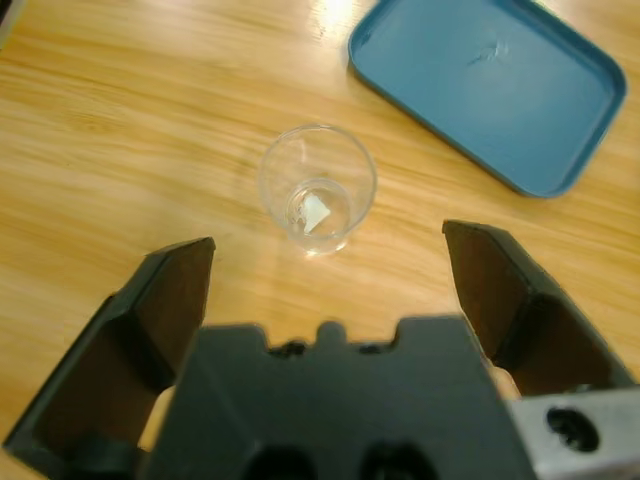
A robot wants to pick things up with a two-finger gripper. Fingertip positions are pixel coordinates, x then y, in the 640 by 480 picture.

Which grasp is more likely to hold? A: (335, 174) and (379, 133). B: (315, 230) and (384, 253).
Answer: A

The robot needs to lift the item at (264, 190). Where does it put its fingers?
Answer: [[336, 173], [390, 157]]

